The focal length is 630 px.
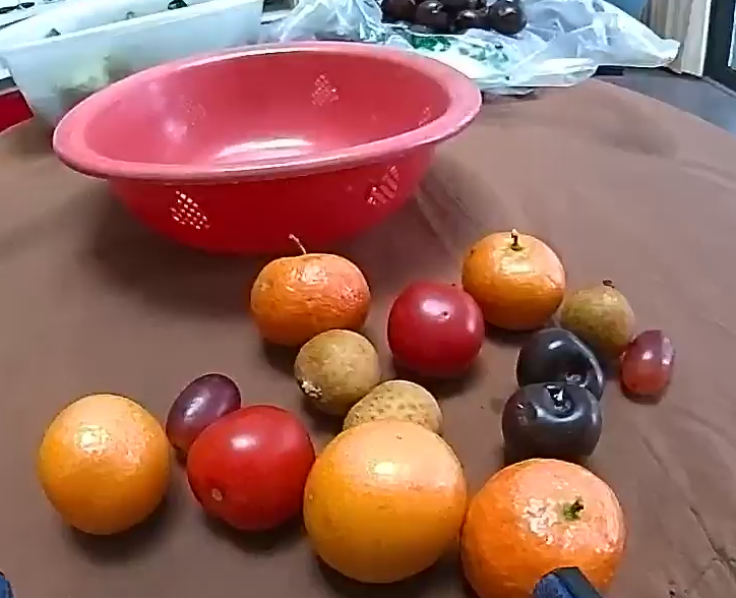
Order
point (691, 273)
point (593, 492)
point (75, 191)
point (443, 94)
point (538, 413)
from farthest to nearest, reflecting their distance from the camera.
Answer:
point (75, 191) > point (443, 94) > point (691, 273) > point (538, 413) > point (593, 492)

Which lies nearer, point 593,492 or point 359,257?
point 593,492

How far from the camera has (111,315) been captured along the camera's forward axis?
0.780ft

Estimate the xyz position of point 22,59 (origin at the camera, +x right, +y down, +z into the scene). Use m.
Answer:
(-0.222, -0.171, 0.357)

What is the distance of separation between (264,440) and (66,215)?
22.8 centimetres

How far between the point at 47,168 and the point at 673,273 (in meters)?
0.371

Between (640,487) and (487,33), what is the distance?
1.242 ft

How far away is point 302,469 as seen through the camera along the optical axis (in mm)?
151

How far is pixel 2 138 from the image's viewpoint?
438 millimetres

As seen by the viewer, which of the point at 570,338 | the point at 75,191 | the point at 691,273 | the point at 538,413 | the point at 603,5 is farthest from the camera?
the point at 603,5

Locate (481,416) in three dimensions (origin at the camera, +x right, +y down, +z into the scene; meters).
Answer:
(0.036, 0.036, 0.194)

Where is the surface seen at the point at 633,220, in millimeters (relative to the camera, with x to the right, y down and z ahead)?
(138, -44, 304)

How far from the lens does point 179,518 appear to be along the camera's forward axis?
0.161 metres

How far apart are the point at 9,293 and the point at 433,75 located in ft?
0.762

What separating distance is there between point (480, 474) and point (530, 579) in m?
0.053

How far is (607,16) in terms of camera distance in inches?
15.16

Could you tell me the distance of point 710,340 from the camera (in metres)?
0.227

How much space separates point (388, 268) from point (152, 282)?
9.9 centimetres

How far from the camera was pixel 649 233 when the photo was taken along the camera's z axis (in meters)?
0.294

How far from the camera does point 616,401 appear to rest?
19.9 cm

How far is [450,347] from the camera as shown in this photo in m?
0.195

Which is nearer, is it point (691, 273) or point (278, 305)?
point (278, 305)

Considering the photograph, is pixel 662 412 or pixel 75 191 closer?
pixel 662 412
